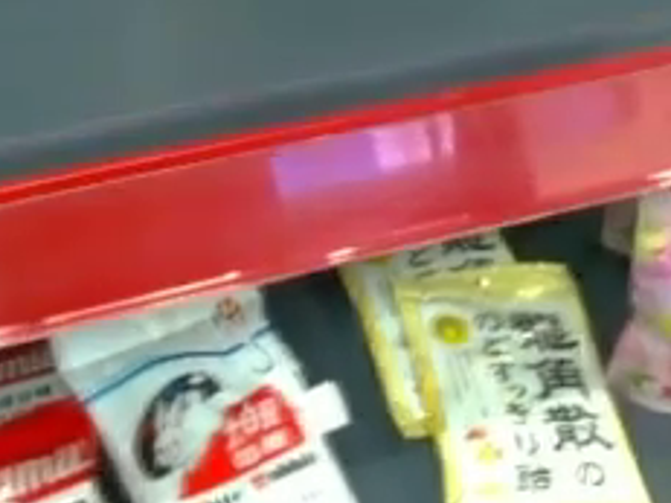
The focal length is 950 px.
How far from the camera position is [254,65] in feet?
0.80

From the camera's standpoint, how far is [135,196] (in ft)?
0.74

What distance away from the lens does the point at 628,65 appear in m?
0.26

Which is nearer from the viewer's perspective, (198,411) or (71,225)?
(71,225)

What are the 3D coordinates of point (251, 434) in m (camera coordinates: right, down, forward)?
(-0.052, 0.112, 0.590)

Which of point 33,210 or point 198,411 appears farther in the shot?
point 198,411

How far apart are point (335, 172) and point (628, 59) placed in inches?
3.35

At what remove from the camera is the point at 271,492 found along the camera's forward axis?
0.58 meters

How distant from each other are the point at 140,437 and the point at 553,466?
258mm

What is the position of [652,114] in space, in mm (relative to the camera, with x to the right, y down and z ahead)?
(84, -37, 261)

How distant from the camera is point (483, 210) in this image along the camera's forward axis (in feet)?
0.83

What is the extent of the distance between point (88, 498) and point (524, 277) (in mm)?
341

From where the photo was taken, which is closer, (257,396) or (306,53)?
(306,53)

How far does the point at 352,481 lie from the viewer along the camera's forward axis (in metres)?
0.62

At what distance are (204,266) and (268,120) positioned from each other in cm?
3.9

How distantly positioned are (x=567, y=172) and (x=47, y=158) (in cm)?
13.5

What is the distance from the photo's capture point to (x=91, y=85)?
0.24 m

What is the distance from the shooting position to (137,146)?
0.23 metres

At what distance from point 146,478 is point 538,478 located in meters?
0.24

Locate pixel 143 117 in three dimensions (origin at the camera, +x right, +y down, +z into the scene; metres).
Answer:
(-0.047, -0.033, 0.229)

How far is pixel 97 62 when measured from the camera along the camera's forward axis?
0.802 ft
